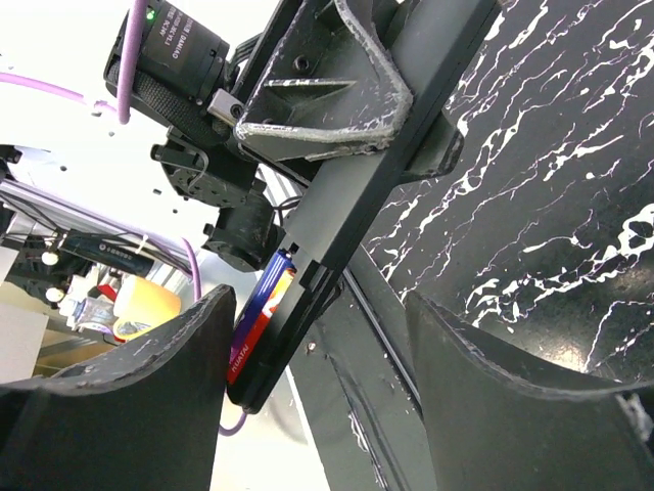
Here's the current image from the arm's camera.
**Question:** What's the real length of the battery seen at (278,276), longest dimension in cm? Digits only.
**Answer:** 4

**Question:** I'd like the distance from the camera to the battery seen at (278,276). Measure in cm. Digits only.
**Answer:** 13

